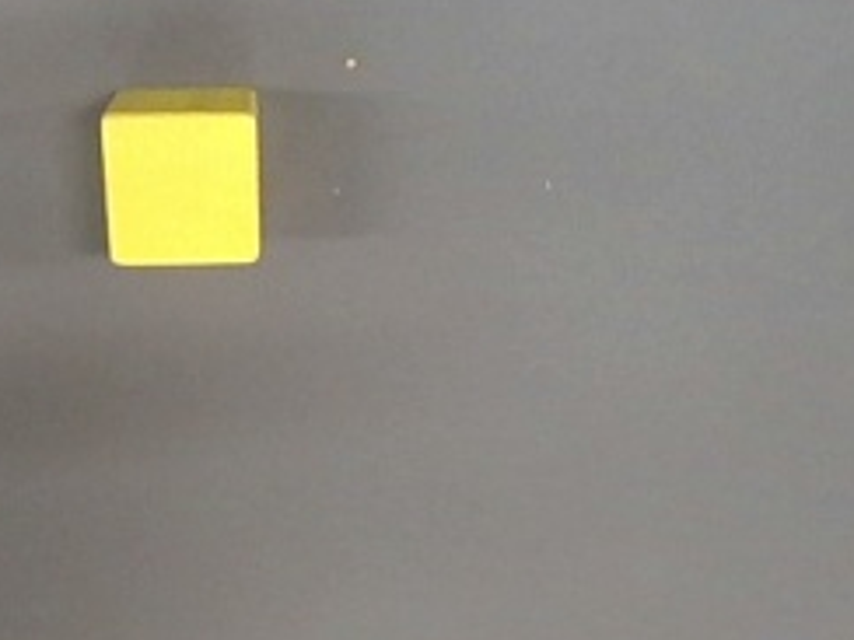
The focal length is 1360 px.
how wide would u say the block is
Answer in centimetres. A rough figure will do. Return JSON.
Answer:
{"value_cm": 5}
